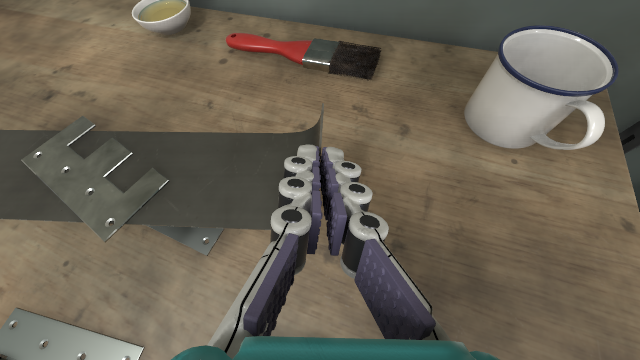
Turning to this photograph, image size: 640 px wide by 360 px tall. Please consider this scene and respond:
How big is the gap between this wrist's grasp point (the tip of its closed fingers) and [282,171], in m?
0.05

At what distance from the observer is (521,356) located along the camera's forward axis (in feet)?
0.59

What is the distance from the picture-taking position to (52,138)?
221 mm

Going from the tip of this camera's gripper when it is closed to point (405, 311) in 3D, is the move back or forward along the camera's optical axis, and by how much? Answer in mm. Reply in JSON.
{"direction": "back", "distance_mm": 81}

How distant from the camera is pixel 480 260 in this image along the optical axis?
213mm

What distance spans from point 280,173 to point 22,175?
215 millimetres

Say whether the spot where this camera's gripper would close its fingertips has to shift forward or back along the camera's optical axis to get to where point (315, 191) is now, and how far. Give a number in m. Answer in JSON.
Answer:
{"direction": "back", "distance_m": 0.039}

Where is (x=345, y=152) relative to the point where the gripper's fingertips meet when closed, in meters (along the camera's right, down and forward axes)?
(0.028, -0.026, 0.123)

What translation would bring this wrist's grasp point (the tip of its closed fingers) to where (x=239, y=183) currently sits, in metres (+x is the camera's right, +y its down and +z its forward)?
(-0.062, 0.006, 0.042)

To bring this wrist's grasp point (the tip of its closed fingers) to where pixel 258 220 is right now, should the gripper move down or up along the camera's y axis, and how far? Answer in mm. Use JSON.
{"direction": "down", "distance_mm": 32}

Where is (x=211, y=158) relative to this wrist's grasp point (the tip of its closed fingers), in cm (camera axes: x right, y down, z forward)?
(-8.9, -1.4, 5.4)

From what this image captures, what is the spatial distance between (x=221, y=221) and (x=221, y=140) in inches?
2.87

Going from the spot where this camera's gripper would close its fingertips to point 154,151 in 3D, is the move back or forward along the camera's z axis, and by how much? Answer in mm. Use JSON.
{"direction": "forward", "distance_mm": 61}

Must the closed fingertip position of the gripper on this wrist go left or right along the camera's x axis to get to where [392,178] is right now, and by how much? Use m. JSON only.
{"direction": "right", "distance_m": 0.074}

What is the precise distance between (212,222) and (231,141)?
0.233ft

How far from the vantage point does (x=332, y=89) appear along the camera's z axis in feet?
1.05

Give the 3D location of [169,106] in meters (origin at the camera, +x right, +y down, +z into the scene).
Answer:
(-0.192, -0.094, 0.319)

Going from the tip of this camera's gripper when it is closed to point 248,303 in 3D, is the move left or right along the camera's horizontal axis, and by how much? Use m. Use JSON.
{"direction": "left", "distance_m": 0.018}

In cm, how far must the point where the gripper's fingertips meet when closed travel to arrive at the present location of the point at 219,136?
11.3

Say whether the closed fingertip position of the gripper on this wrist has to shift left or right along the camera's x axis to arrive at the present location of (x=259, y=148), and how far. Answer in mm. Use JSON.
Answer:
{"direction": "left", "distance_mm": 50}
